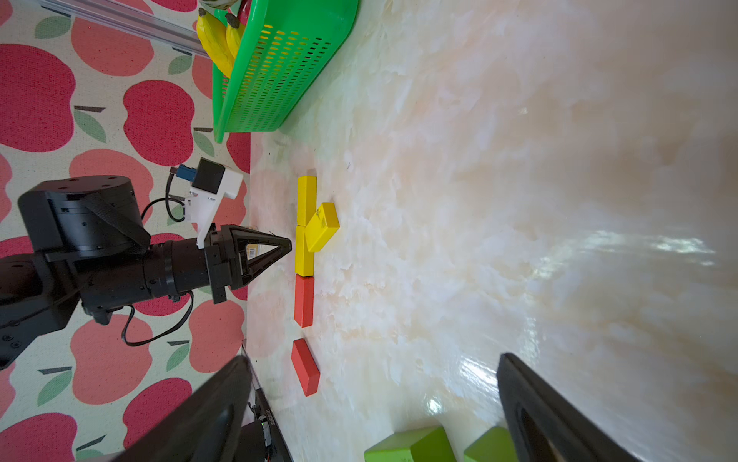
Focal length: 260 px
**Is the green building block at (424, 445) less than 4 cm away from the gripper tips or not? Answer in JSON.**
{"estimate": false}

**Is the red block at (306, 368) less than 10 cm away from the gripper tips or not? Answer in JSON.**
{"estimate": false}

